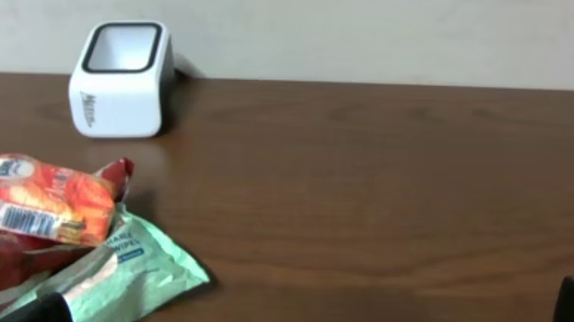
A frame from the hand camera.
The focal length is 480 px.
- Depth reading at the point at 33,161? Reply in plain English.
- From where the picture was taken, the point at 33,161 is about 28.8 cm away.
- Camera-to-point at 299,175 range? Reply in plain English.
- From where the picture was taken, the point at 299,175 is about 42.8 cm away.
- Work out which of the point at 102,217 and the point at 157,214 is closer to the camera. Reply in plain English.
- For the point at 102,217 versus the point at 157,214, closer to the camera is the point at 102,217.
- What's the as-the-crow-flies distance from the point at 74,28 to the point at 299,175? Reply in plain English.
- Between the point at 74,28 and the point at 299,175, the distance is 36.6 cm.
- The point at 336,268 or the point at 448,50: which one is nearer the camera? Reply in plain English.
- When the point at 336,268 and the point at 448,50 are compared by distance to the camera, the closer is the point at 336,268.
